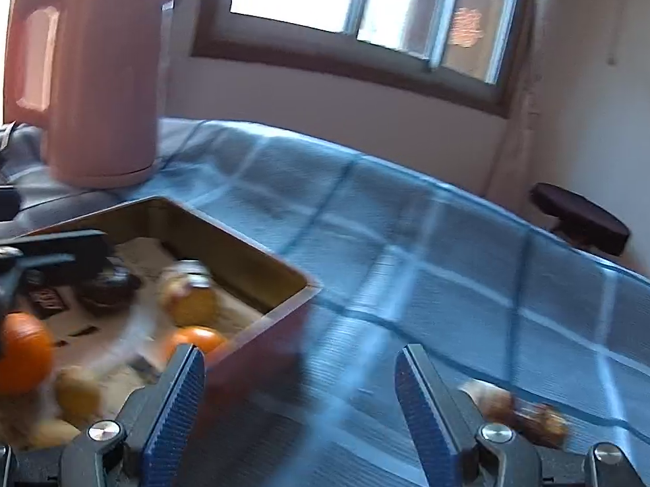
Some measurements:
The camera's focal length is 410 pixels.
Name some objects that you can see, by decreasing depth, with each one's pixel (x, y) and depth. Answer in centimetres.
- black stool: [583, 223], 158.7 cm
- orange fruit: [208, 340], 19.1 cm

